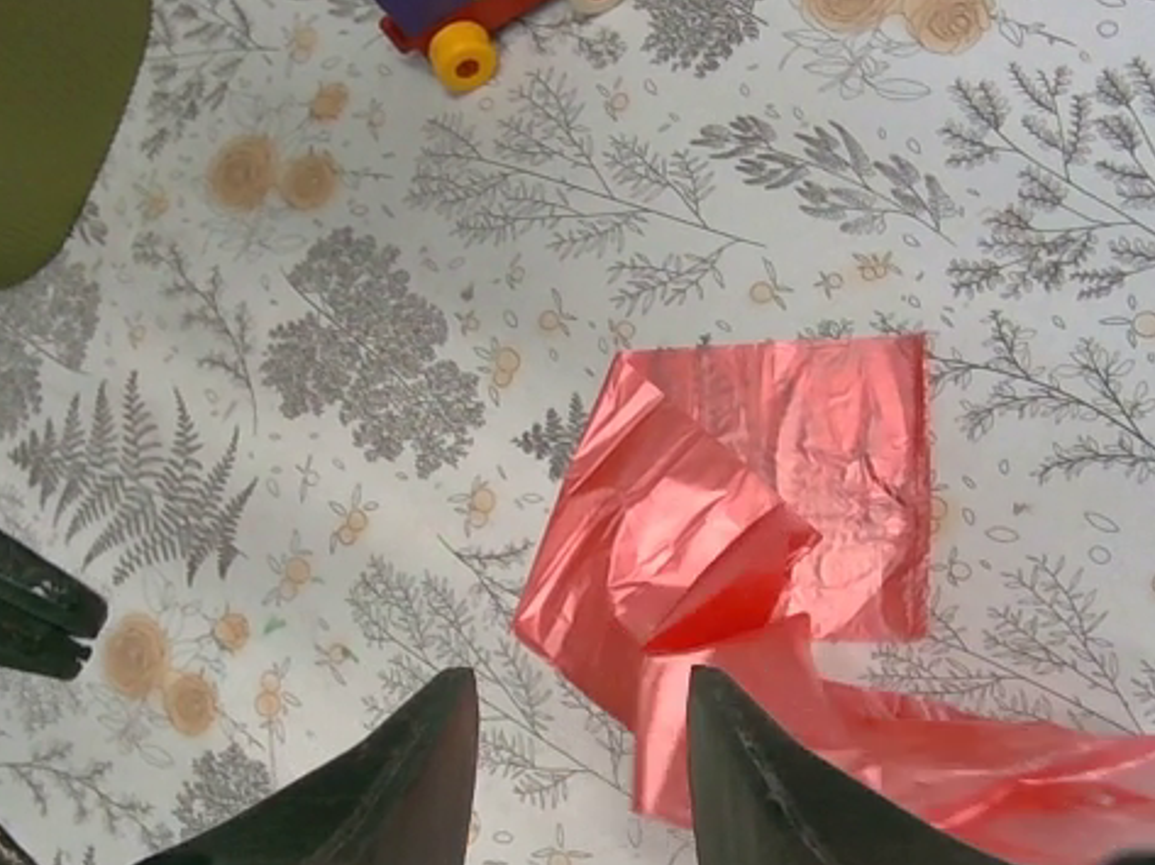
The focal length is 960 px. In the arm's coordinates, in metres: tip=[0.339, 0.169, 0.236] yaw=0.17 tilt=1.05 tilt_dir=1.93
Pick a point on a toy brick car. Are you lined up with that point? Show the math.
Toy brick car: pixel (445, 10)
Going straight down, the gripper lands at: (779, 700)
Error right in the image ~ -0.122 m
Error up in the image ~ 0.283 m
Image right, in the arm's axes = (cos(yaw), sin(yaw)) = (cos(0.17), sin(0.17)) = (0.986, 0.169)
Image up, in the arm's axes = (-sin(yaw), cos(yaw)) = (-0.169, 0.986)
Move = error right * image right + error up * image up = -0.122 * (0.986, 0.169) + 0.283 * (-0.169, 0.986) = (-0.168, 0.258) m
Target = tip + move = (0.339, 0.169) + (-0.168, 0.258) = (0.171, 0.427) m
Length of the move = sqrt((-0.168)**2 + 0.258**2) = 0.308 m
Lined up (within 0.02 m)? 0.308 >= 0.02, so no
